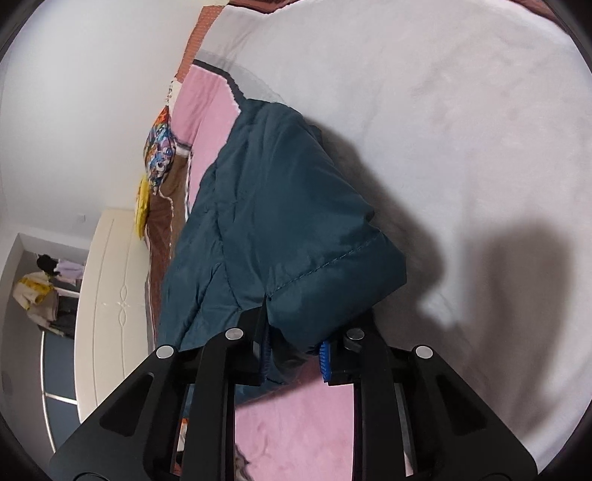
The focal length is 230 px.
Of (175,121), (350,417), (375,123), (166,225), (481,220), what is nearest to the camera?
(481,220)

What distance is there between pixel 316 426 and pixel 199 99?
1.092 m

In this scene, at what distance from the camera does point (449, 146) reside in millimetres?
129

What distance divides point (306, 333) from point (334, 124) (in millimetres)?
217

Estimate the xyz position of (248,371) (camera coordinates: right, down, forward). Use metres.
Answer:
(-0.015, 0.042, 0.064)

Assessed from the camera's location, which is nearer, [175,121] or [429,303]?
[429,303]

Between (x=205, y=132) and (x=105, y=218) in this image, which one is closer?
(x=205, y=132)

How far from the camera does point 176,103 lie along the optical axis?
33.27 inches

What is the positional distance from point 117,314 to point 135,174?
3.095ft

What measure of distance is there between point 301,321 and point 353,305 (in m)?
0.021

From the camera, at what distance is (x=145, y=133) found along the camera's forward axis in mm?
1097

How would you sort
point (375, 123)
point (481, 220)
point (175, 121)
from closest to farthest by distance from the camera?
1. point (481, 220)
2. point (375, 123)
3. point (175, 121)

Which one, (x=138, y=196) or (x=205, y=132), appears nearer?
(x=205, y=132)

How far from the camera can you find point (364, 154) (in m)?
0.191

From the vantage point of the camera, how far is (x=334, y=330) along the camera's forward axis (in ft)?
0.276

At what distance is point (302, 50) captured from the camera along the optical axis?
11.47 inches

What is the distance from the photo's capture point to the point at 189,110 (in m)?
0.818

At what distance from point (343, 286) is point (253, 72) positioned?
0.573 m

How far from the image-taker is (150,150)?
38.49 inches

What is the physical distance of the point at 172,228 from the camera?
37.19 inches

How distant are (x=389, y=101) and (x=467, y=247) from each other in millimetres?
144

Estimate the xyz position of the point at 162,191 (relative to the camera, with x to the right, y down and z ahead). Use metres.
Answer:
(-0.729, -0.264, 1.074)

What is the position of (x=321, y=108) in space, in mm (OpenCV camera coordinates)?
(31, -159, 243)
